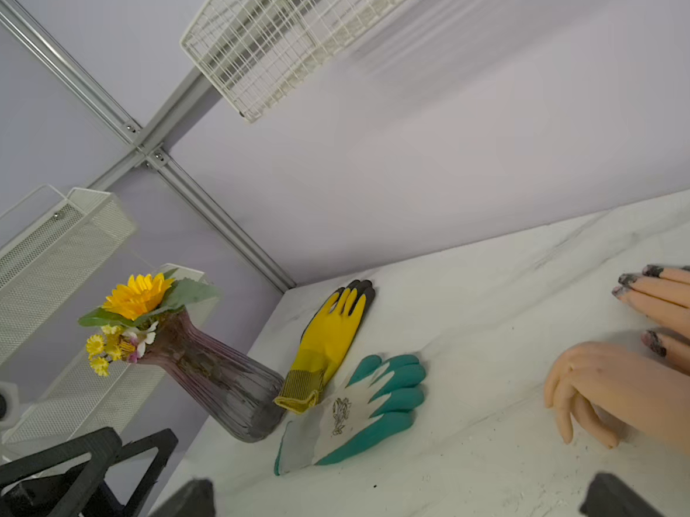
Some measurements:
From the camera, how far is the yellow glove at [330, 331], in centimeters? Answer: about 63.0 cm
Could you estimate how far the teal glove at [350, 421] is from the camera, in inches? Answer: about 18.7 in
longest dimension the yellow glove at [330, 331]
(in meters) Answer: about 0.225 m
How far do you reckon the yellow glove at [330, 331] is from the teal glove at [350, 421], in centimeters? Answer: about 18.2 cm
